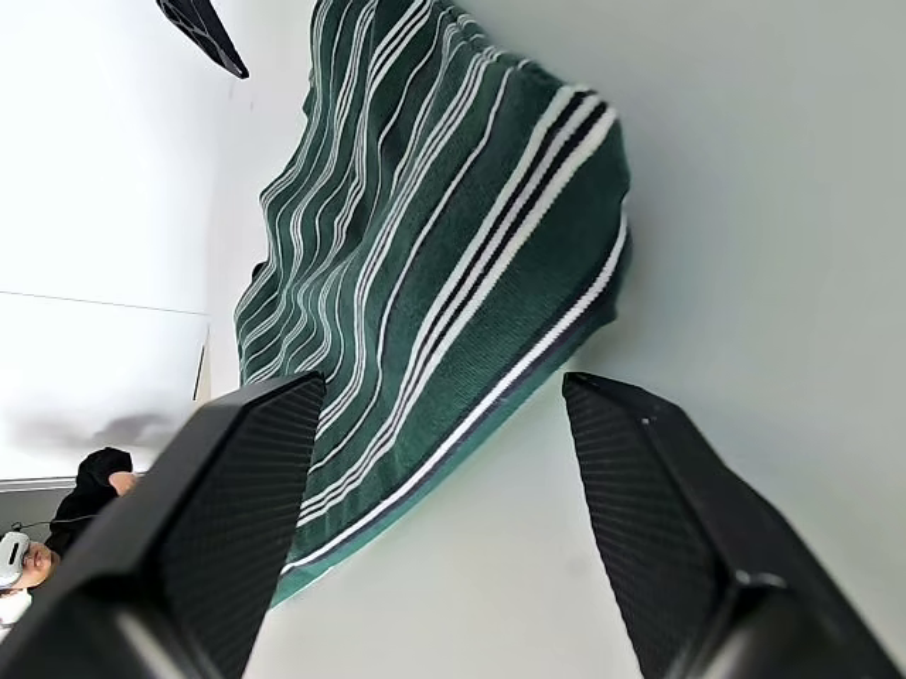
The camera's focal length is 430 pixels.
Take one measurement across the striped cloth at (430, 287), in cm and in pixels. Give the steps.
Actual size ≈ 15.7 cm
Edge pixels: (377, 534), (485, 38)
Apparent size = √((485 - 377)² + (534 - 38)²) = 508 px
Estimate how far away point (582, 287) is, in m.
0.085
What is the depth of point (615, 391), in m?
0.078
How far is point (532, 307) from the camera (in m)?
0.091
